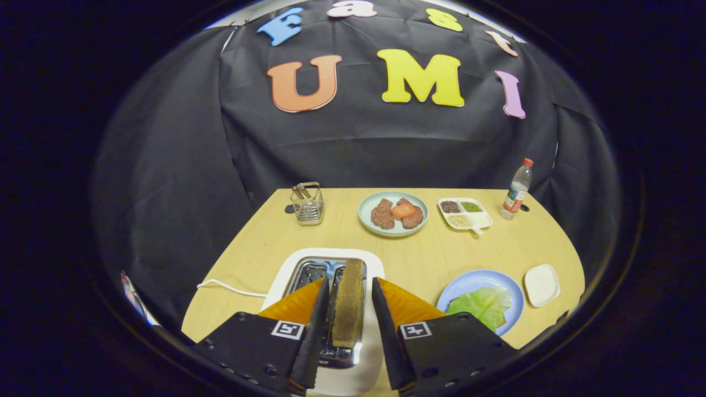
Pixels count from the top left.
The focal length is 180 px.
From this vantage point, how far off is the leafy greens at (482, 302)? 8.1 inches
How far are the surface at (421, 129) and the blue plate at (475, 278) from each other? 25.7 inches
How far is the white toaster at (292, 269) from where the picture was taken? 6.6 inches
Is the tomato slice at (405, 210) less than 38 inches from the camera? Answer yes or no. Yes
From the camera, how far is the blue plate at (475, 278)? 11.0 inches
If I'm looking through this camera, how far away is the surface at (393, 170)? 30.0 inches
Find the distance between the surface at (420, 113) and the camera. 24.2 inches
